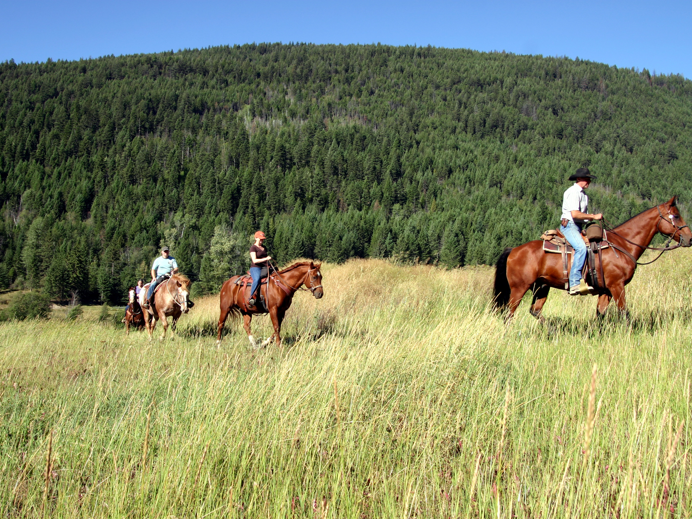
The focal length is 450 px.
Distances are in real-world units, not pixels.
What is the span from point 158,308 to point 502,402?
32.3 ft

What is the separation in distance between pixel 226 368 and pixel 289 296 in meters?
4.69

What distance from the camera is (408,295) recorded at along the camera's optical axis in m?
11.1

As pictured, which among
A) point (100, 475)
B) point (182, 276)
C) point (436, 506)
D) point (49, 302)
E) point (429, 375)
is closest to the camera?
point (436, 506)

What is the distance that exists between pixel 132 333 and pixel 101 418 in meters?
9.84

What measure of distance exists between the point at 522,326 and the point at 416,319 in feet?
5.67

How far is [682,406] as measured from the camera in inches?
135

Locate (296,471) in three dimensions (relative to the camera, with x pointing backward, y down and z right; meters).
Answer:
(-2.92, 1.39, -0.33)

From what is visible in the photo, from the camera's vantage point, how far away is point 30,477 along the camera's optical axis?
3.08 metres

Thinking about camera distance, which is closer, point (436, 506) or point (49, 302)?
point (436, 506)

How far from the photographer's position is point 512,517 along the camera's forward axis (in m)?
2.45

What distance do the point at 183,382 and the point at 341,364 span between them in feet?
5.38

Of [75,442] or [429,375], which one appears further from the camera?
[429,375]

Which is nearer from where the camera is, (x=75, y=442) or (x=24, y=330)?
(x=75, y=442)

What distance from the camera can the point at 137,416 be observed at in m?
3.74

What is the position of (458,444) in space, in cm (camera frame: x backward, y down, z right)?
(-327, 135, 82)

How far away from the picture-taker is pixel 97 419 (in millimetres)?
3971

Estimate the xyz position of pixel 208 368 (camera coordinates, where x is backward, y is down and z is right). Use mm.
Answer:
(-5956, 1455, -1848)

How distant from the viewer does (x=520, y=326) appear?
273 inches

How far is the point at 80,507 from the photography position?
2.75 m

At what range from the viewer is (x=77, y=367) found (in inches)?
248

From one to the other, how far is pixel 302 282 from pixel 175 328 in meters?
4.65

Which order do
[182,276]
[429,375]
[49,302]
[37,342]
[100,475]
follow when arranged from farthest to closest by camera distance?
[49,302], [182,276], [37,342], [429,375], [100,475]
